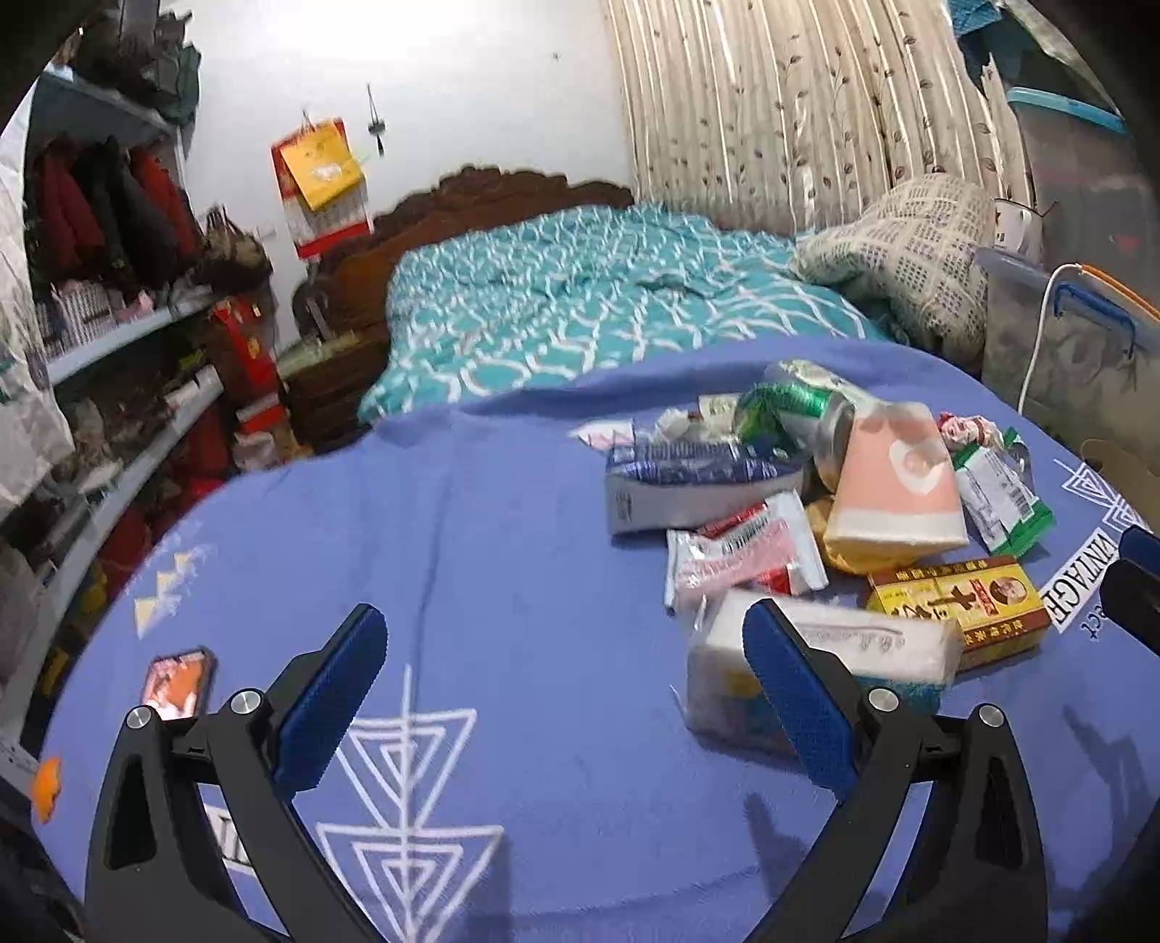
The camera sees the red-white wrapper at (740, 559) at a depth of 22.9 centimeters.
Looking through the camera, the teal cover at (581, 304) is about 100.5 centimeters away.
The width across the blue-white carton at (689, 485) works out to 5.0 centimeters.
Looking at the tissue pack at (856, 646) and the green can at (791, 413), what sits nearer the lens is the tissue pack.
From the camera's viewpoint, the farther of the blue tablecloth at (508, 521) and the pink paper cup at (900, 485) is the blue tablecloth.
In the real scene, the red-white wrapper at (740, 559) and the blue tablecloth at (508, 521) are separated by 16.9 centimeters, point to point.
